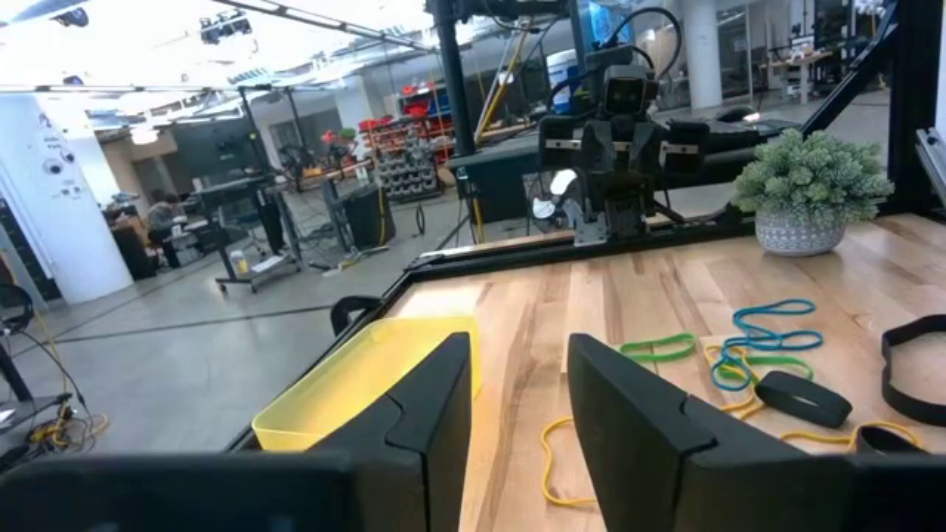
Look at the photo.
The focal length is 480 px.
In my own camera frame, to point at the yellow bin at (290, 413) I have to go down.
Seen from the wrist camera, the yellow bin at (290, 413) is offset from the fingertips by 14.5 centimetres to the left.
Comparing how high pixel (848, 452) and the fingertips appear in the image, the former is lower.
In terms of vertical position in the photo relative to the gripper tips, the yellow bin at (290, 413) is further down.
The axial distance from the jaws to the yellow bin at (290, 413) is 19.1 centimetres.
